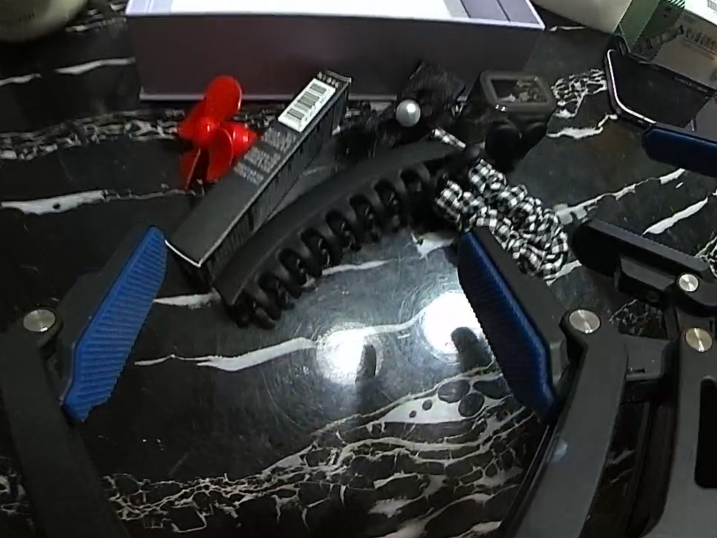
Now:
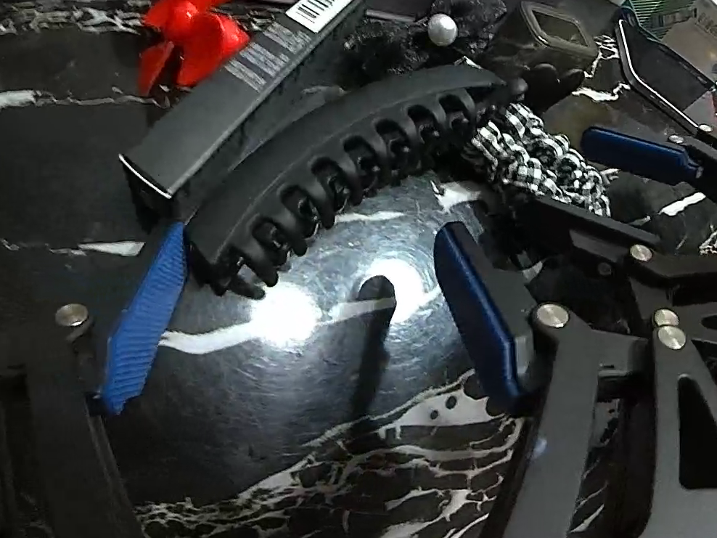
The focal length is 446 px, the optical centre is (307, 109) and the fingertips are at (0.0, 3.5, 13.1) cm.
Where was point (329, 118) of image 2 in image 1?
[314, 198]
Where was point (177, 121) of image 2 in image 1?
[202, 211]
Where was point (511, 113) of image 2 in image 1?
[473, 173]
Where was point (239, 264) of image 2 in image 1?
[255, 306]
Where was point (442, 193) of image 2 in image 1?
[420, 243]
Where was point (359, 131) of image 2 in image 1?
[337, 205]
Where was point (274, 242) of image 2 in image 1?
[278, 290]
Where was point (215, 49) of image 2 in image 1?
[229, 151]
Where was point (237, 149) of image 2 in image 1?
[248, 227]
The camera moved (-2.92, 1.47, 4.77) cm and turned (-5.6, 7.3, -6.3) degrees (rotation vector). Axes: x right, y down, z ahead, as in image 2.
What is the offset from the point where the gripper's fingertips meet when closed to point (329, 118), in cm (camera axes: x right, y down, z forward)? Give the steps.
Same point in image 1: (314, 198)
Lens distortion: small
Without the rotation = (314, 198) rotated by (5.6, -7.3, 6.3) degrees = (250, 151)
Shift in x = 250 - 329 = -79 px
Pixels from centre = 250 - 307 = -57 px
Depth = (focal length · move right - pixels from centre · move ahead) / shift = (446 · (-2.92) - (-57) · 4.77) / (-79) = (-1302.32 - (-271.89)) / (-79) = -1030.43 / (-79) = 13.0 cm
Right of the camera = (x - centre x) · depth / focal length = (329 - 307) · 13.0 / 446 = 0.6 cm
Down from the camera = (y - centre y) · depth / focal length = (118 - 109) · 13.0 / 446 = 0.3 cm
From the fingertips = (right, down, depth) - fingertips = (0.6, 0.3, 13.0) - (0.0, 3.5, 13.1) = (0.6, -3.2, -0.1) cm
Would the fingertips close on that exact spot? no
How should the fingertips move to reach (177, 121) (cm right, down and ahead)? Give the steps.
Same point in image 1: (202, 211)
Lens distortion: small
Without the rotation = (202, 211) rotated by (5.6, -7.3, 6.3) degrees = (134, 154)
Shift in x = 134 - 177 = -43 px
Pixels from centre = 134 - 307 = -173 px
Depth = (focal length · move right - pixels from centre · move ahead) / shift = (446 · (-2.92) - (-173) · 4.77) / (-43) = (-1302.32 - (-825.21)) / (-43) = -477.11 / (-43) = 11.1 cm
Right of the camera = (x - centre x) · depth / focal length = (177 - 307) · 11.1 / 446 = -3.2 cm
Down from the camera = (y - centre y) · depth / focal length = (121 - 109) · 11.1 / 446 = 0.3 cm
From the fingertips = (right, down, depth) - fingertips = (-3.2, 0.3, 11.1) - (0.0, 3.5, 13.1) = (-3.2, -3.2, -2.0) cm
Would the fingertips close on that exact spot? no
